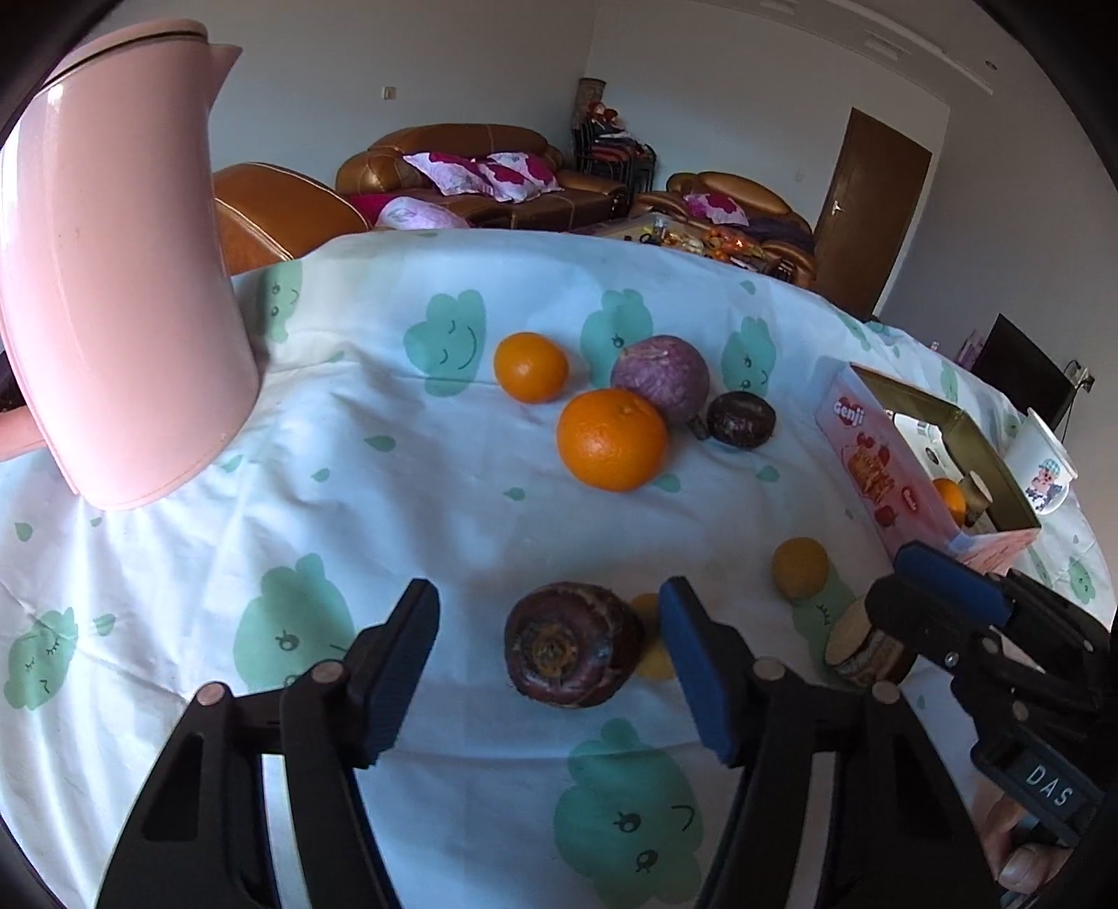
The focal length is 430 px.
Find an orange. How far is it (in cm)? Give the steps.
Pixel: (611, 437)
Edge pixels: (558, 421), (664, 456)
Apparent size = sqrt((664 - 558)^2 + (456 - 421)^2) = 112 px
True size: about 4.6 cm
Distance from the camera = focal length * true size / apparent size = 430 * 4.6 / 112 = 17.7 cm
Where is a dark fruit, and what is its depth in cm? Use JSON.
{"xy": [572, 639], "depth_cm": 11.0}
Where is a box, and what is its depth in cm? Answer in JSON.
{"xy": [894, 487], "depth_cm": 18.1}
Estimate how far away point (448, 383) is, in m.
0.219
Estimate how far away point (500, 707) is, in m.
0.115
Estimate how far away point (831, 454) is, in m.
0.232
